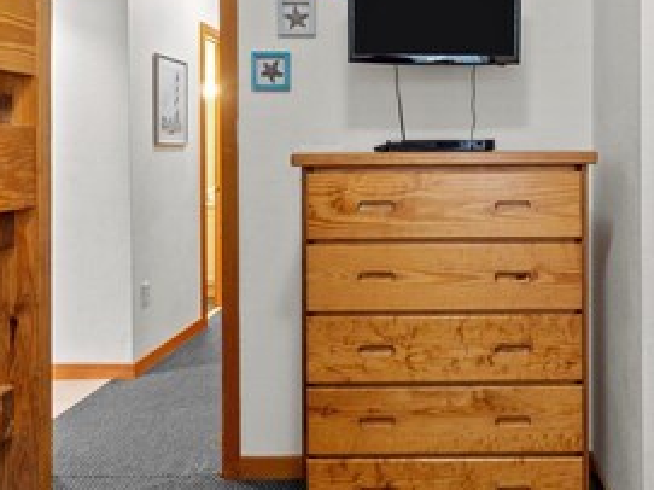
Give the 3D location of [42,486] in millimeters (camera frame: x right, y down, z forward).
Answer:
(-454, 390, 1465)

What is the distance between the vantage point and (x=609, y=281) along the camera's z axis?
2.42 meters

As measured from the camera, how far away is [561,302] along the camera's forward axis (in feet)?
6.90

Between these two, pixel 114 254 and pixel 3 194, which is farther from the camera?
pixel 114 254

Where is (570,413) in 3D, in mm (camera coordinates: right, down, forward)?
(655, 453, 2129)

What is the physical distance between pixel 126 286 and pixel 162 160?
835 mm

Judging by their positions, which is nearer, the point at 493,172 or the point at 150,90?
the point at 493,172

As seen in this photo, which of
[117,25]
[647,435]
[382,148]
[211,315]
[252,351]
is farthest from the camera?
[211,315]

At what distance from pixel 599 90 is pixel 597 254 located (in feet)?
1.79

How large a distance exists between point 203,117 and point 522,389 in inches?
153

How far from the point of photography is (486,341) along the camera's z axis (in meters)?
2.15

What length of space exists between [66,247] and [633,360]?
326 centimetres

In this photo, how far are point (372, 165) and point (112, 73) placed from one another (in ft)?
8.78

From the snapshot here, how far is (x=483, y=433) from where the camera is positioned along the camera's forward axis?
217 cm

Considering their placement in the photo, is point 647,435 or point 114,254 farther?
point 114,254

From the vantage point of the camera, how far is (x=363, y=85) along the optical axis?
2.78 metres

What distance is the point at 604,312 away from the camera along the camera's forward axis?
2.52 metres

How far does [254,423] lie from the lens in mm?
2984

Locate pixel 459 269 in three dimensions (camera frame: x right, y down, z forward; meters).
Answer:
(0.36, 0.06, 2.14)

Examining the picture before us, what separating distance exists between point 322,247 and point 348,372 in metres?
0.34

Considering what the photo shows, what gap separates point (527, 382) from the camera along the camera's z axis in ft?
7.03

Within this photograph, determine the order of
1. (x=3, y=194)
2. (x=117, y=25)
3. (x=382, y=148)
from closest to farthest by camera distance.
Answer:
(x=3, y=194)
(x=382, y=148)
(x=117, y=25)

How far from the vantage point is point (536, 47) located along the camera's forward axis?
2685mm
